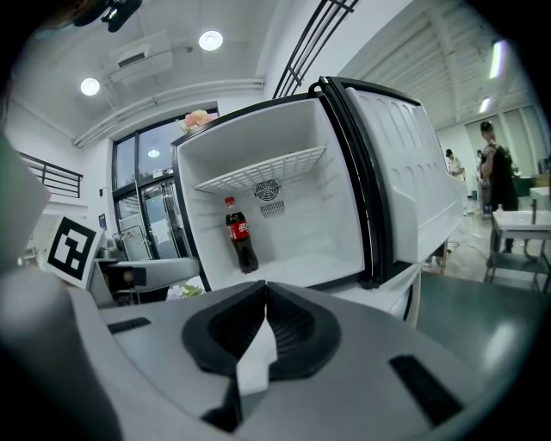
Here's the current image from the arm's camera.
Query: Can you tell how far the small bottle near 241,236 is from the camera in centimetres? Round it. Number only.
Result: 37
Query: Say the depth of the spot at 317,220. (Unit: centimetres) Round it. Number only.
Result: 45
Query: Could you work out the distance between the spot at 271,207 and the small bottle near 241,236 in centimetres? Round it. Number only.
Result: 16
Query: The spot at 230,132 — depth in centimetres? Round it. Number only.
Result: 28
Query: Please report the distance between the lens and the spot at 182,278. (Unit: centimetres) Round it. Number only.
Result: 12
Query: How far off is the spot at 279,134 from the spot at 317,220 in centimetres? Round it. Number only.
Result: 31
